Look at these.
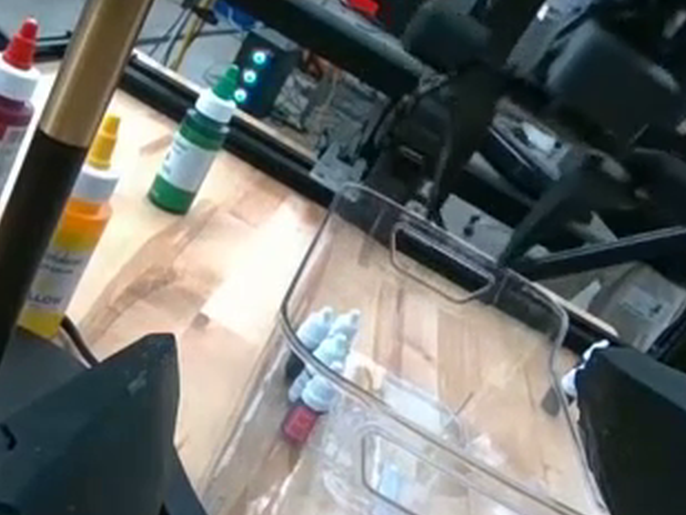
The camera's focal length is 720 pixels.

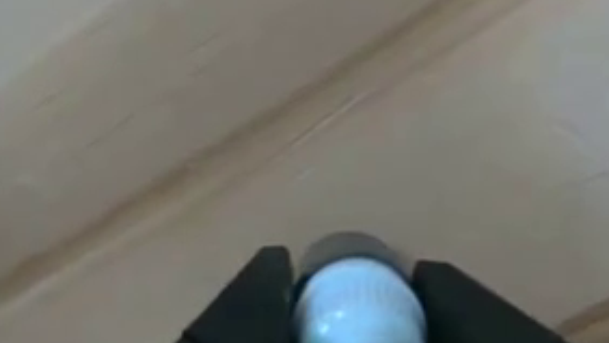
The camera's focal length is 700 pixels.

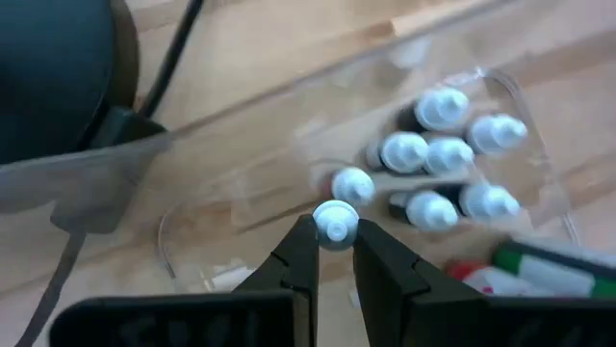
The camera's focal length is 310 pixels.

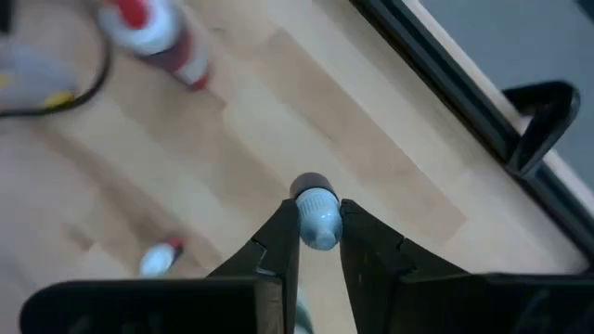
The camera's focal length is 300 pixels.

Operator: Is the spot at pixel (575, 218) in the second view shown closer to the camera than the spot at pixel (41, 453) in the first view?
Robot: no
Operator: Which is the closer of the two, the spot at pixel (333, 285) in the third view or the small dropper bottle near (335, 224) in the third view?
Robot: the small dropper bottle near (335, 224) in the third view
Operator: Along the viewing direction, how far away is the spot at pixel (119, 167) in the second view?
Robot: approximately 5.1 in
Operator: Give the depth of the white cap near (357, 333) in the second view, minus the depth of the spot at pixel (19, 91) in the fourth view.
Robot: -5.4 in
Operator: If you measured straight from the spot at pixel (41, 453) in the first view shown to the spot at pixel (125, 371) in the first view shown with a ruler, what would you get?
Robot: approximately 0.9 in
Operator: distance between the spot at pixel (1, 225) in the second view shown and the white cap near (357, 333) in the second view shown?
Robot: approximately 3.4 in
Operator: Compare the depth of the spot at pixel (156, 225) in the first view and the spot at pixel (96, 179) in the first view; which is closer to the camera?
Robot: the spot at pixel (96, 179) in the first view
